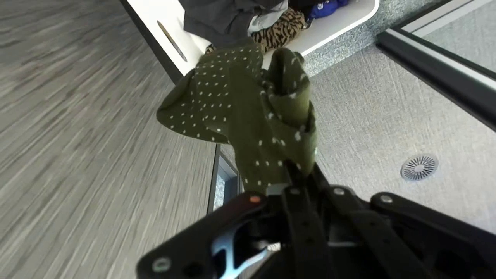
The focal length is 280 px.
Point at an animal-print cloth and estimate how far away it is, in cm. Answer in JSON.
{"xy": [272, 37], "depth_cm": 63.4}
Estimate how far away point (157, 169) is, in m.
0.843
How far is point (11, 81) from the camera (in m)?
0.511
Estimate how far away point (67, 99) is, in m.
0.618
